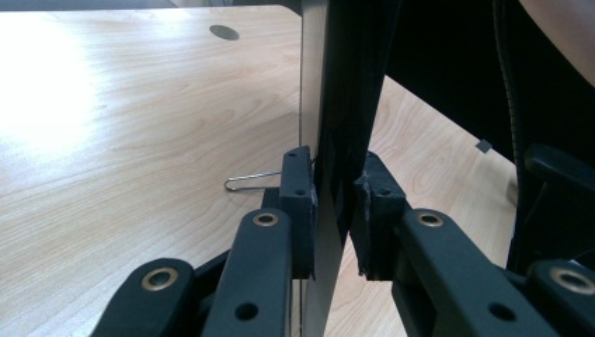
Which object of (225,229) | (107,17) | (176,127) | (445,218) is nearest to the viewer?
(445,218)

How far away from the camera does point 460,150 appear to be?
494 millimetres

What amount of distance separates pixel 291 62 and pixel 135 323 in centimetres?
49.8

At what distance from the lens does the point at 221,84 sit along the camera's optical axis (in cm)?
39.3

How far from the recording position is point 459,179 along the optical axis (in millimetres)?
435

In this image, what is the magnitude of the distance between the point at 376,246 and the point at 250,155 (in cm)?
25.4

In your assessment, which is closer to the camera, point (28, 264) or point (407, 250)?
point (407, 250)

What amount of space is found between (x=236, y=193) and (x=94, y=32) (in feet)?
0.949

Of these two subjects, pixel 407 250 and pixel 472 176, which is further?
pixel 472 176

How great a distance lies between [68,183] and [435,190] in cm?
39.2

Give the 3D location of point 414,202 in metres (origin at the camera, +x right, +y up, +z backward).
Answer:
(0.139, -0.041, -0.362)

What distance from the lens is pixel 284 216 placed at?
7.6 centimetres

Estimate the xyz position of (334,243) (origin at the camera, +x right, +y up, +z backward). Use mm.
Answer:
(12, -24, -96)

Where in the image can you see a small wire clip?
(249, 181)

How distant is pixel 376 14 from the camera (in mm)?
61

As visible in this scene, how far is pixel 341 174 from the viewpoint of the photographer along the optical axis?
8.4cm

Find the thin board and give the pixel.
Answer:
(313, 84)

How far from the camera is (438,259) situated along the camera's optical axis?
0.199 ft

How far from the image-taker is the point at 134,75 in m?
0.347
